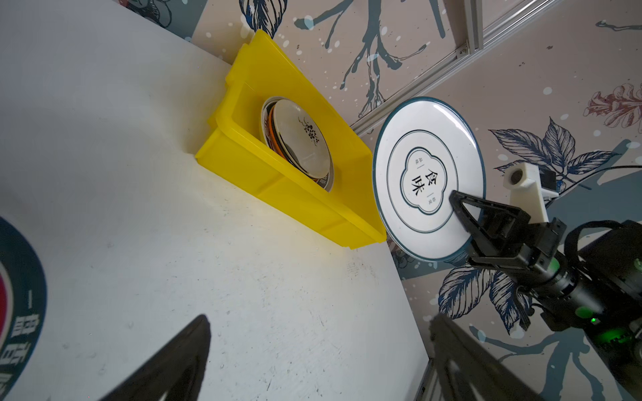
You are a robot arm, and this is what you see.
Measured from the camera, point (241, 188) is 34.6 centimeters away.
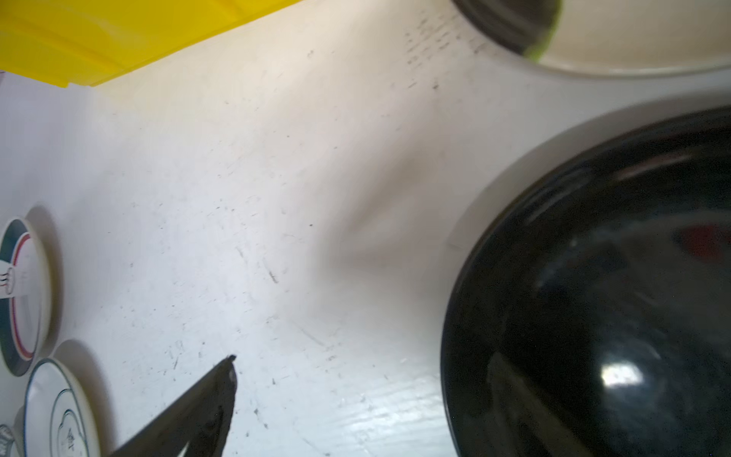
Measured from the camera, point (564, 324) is 8.7 centimeters away.
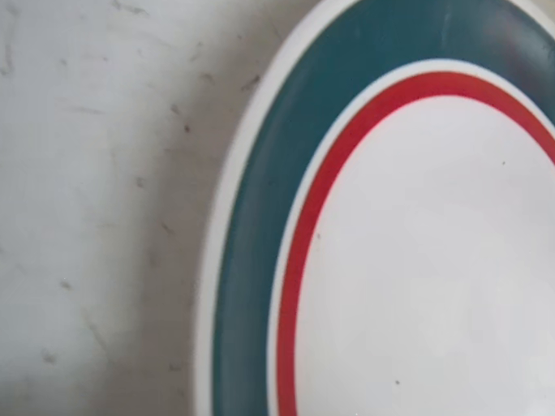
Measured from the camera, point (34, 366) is 8.5 centimeters away.
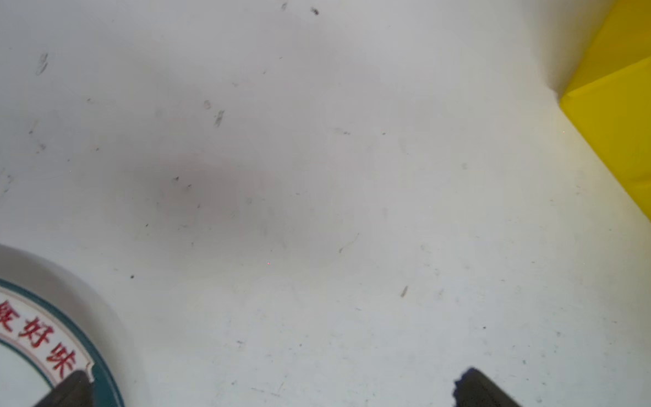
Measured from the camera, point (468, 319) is 27.6 centimeters away.
